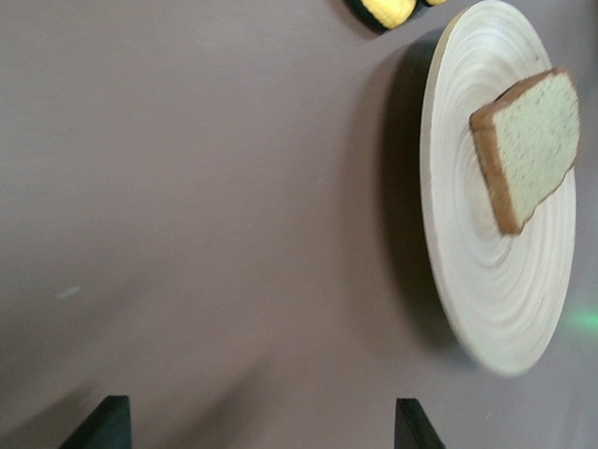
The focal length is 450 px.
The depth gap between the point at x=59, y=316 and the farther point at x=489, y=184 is 8.0 inches.
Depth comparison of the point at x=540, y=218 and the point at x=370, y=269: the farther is the point at x=540, y=218.
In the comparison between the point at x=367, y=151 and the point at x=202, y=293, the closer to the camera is the point at x=202, y=293.
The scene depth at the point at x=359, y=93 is 11.3 inches.
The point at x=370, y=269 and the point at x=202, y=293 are 4.9 inches apart.
